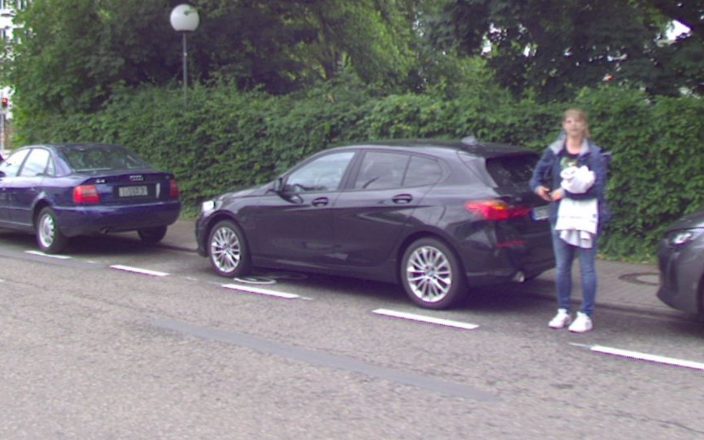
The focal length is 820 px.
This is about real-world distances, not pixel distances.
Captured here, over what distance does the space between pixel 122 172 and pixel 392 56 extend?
12671 mm

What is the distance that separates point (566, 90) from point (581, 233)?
18.4ft

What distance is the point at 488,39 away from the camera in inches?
508

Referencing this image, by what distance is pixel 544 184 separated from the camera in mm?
6464

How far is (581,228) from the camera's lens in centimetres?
621

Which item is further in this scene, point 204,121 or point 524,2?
point 204,121

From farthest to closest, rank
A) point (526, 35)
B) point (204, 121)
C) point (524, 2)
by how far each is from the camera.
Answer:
point (204, 121)
point (526, 35)
point (524, 2)

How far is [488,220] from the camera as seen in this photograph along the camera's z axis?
6820 mm

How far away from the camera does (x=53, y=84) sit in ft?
58.1

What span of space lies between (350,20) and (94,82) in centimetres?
599

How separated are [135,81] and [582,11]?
9.47 metres

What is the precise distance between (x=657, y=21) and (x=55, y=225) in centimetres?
894

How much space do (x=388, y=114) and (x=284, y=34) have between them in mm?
6616

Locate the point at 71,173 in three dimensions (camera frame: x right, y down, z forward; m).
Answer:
(-3.62, -0.59, 10.62)

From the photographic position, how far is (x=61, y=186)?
10466mm

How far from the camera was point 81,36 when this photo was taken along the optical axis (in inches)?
763

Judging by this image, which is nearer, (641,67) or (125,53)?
(641,67)

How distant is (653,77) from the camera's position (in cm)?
1029

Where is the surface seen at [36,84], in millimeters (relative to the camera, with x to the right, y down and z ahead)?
(-6834, -2859, 17591)

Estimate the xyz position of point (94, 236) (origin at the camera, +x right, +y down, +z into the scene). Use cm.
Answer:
(-324, 18, 1046)

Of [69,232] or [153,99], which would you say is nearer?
[69,232]

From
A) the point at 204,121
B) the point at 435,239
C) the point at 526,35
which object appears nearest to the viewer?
the point at 435,239

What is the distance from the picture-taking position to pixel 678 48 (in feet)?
41.2
